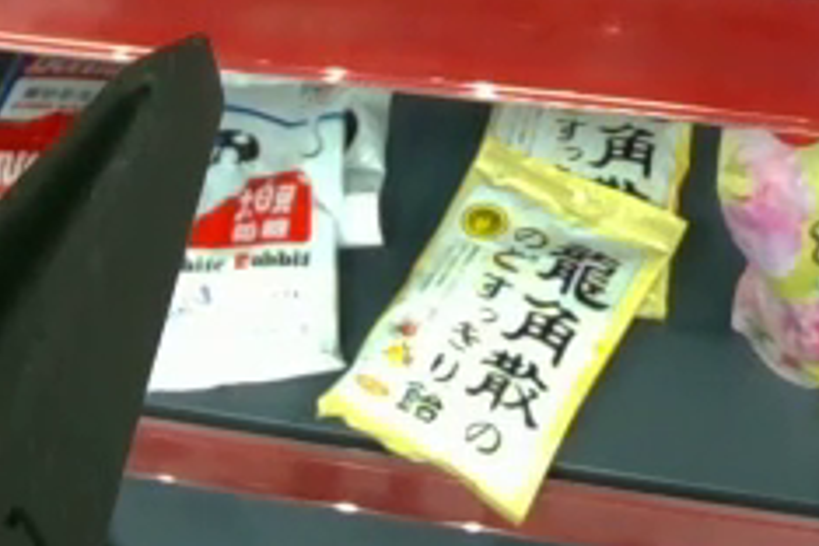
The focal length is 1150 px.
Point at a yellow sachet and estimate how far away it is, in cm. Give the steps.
Pixel: (467, 383)
Opposite edges: (423, 458), (581, 178)
Apparent size = √((581 - 423)² + (458 - 178)²) = 322 px
True size ≈ 18.7 cm
Depth = focal length × true size / apparent size = 1150 × 18.7 / 322 = 66.8 cm
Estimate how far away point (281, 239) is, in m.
0.687
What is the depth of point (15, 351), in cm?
8.2
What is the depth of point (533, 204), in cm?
69.8
